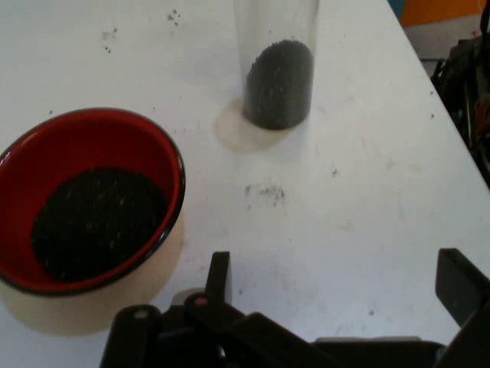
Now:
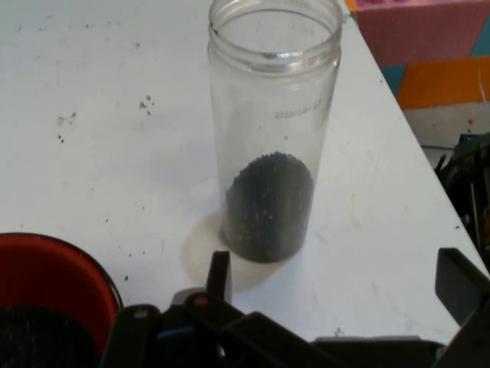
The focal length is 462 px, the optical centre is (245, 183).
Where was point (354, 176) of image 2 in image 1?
[348, 62]
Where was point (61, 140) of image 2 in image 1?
[108, 51]
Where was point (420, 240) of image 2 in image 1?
[400, 106]
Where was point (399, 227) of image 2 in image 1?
[384, 98]
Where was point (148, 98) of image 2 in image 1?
[175, 11]
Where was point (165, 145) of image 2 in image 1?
[193, 49]
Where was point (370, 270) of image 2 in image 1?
[360, 130]
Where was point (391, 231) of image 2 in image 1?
[378, 101]
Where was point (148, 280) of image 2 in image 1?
[191, 148]
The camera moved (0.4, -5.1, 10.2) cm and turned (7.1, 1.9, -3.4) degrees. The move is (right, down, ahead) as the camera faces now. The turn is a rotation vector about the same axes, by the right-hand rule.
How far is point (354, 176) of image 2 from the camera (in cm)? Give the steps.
Match in image 1: (348, 62)
Lens distortion: small
With the camera's turn undone = (348, 62) rotated by (-7.1, -1.9, 3.4) degrees = (335, 128)
Disparity in y = 128 - 176 = -48 px
Pixels from centre = 128 - 183 = -55 px
Depth = (focal length · move down - pixels from centre · move ahead) / disparity = (462 · (-5.1) - (-55) · 10.2) / (-48) = (-2356.2 - (-561)) / (-48) = -1795.2 / (-48) = 37.4 cm
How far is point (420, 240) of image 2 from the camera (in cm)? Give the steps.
Match in image 1: (400, 106)
Lens distortion: small
With the camera's turn undone = (400, 106) rotated by (-7.1, -1.9, 3.4) degrees = (384, 173)
Disparity in y = 173 - 240 = -67 px
Pixels from centre = 173 - 183 = -10 px
Depth = (focal length · move down - pixels from centre · move ahead) / disparity = (462 · (-5.1) - (-10) · 10.2) / (-67) = (-2356.2 - (-102)) / (-67) = -2254.2 / (-67) = 33.6 cm
